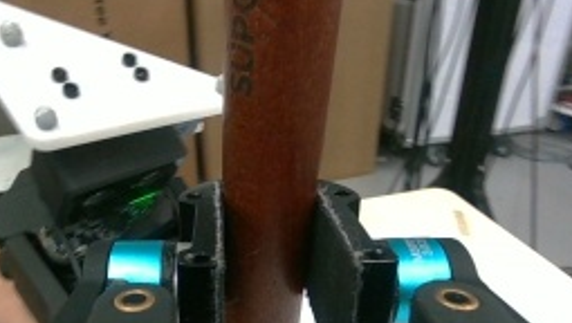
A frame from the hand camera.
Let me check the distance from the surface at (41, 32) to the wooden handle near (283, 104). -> 9.1 centimetres.
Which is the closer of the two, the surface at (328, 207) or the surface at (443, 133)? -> The surface at (328, 207).
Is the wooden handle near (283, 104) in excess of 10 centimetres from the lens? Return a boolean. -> False
